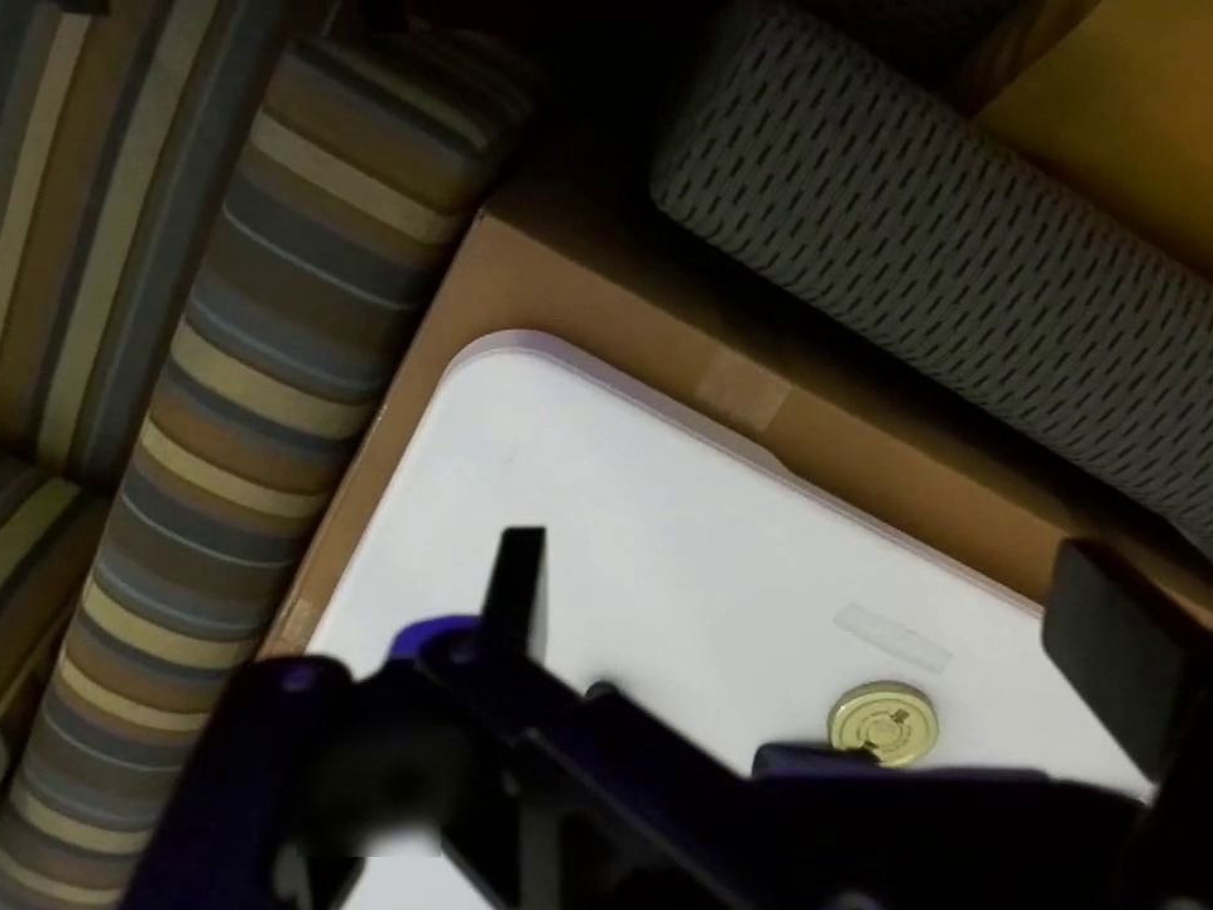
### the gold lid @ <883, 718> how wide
approximately 7 cm

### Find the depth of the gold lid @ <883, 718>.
approximately 57 cm

